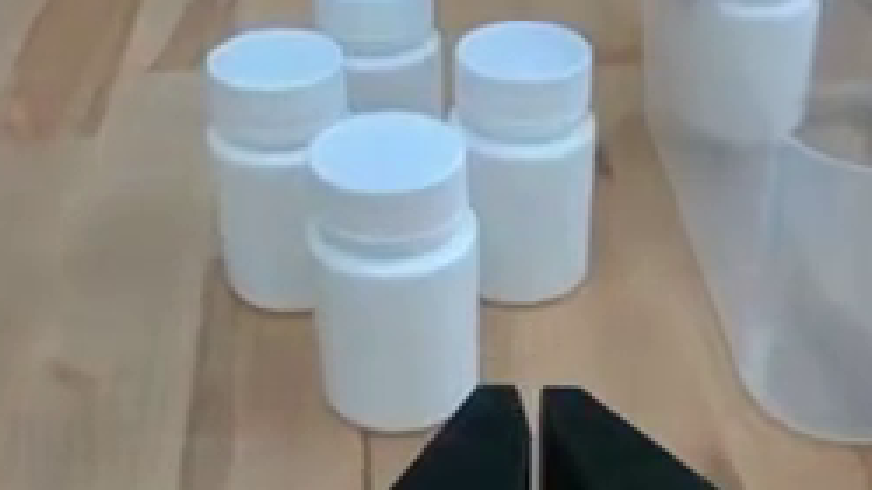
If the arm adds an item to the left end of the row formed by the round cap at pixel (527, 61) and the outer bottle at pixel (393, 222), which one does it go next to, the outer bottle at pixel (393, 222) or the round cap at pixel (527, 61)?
the outer bottle
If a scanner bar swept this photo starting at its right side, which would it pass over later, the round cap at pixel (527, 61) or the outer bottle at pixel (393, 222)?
the outer bottle
